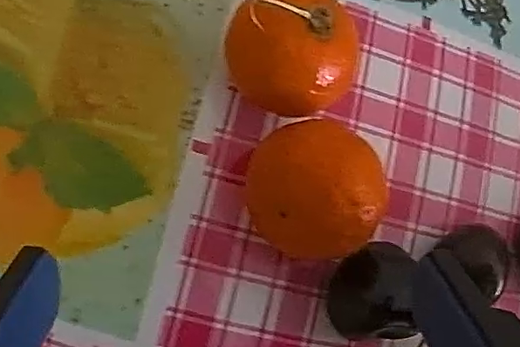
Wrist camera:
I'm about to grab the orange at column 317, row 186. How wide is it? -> 3.6 cm
